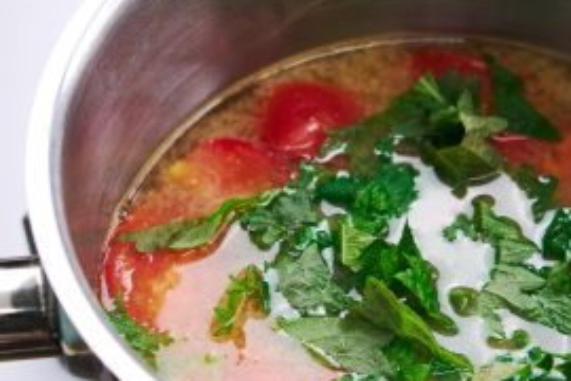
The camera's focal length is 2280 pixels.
Find the depth of the chopped green herb at (193, 227). Use inches. Answer: ~22.5 inches
how long the chopped green herb at (193, 227) in real life
Use inches. Answer: ~1.6 inches
